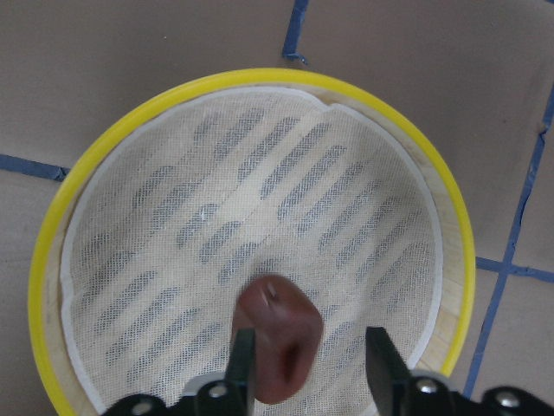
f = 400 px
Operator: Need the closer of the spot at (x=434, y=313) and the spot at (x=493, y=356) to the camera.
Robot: spot at (x=434, y=313)
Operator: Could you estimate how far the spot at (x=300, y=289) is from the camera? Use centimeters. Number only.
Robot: 24.0
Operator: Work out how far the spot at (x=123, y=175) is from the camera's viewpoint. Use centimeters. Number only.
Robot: 21.1
